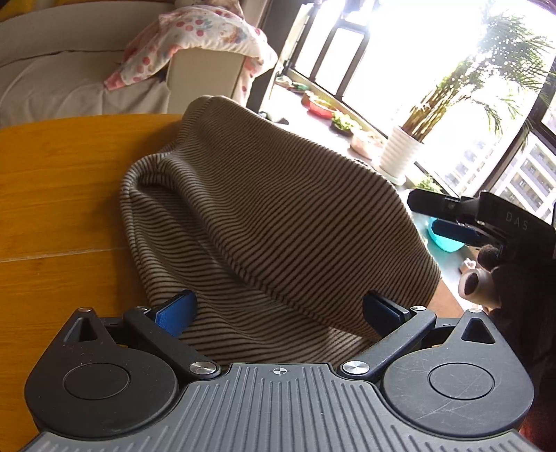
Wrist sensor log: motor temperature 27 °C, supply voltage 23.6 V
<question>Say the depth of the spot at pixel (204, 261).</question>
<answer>18.2 cm</answer>
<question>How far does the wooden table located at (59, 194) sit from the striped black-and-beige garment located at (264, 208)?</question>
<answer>20.6 cm</answer>
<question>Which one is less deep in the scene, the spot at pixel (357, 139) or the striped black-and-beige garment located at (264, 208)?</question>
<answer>the striped black-and-beige garment located at (264, 208)</answer>
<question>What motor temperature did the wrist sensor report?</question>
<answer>27 °C</answer>
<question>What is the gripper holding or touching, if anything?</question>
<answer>It isn't gripping anything, though its fingers are right by the striped cloth.</answer>
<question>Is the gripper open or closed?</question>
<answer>The gripper is open.</answer>
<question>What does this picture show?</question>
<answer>A robot gripper is over a wooden table with a finely striped dark and beige cloth on it, with a sofa and potted plants by a window in the background.</answer>
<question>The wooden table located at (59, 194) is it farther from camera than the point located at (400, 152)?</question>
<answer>no</answer>
